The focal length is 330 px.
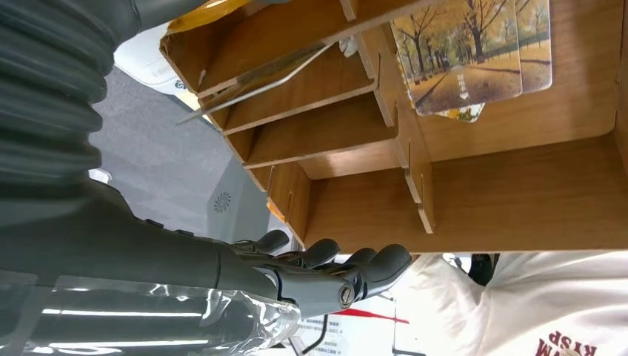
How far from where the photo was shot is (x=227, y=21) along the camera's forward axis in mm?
190

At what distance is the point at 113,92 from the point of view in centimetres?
170.7
